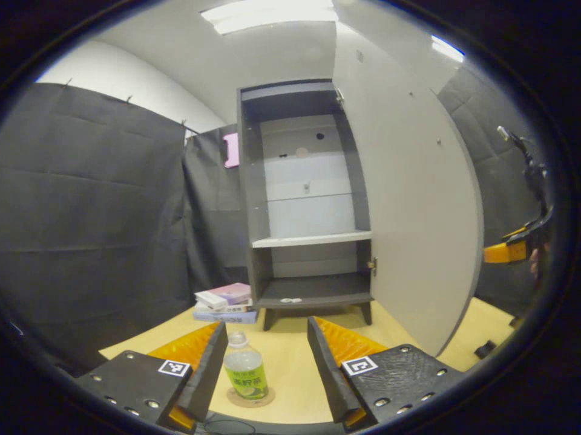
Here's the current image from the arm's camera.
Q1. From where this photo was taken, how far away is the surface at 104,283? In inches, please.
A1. 21.9 in.

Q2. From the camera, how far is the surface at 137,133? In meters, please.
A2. The camera is 0.915 m from the surface at 137,133.

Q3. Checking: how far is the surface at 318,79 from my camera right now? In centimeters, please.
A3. 60.9 cm.

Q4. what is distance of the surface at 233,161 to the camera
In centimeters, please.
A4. Approximately 138.1 cm.

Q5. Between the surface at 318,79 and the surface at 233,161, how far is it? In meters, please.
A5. Roughly 0.976 m in a straight line.

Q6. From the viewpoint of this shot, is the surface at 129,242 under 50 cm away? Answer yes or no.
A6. No.

